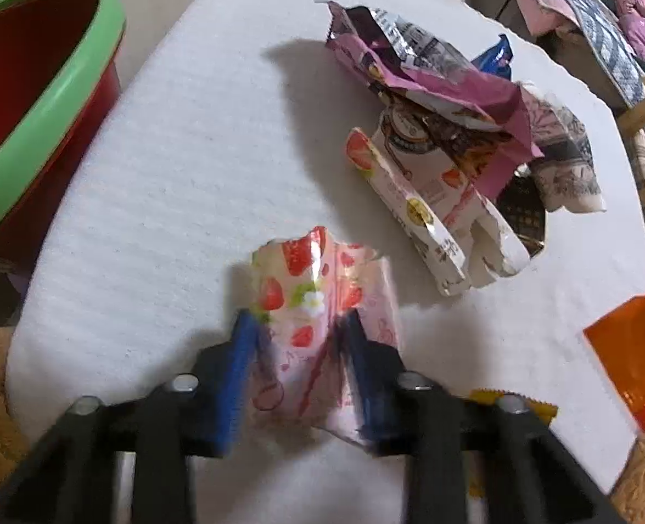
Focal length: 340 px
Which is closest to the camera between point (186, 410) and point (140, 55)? point (186, 410)
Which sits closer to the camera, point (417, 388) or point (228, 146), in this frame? point (417, 388)
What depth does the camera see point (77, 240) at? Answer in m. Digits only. 0.130
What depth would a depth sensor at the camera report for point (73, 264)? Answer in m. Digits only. 0.127
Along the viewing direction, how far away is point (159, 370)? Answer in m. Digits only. 0.128
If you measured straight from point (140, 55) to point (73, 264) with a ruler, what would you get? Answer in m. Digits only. 0.637
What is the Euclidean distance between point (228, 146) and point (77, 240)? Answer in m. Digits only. 0.091
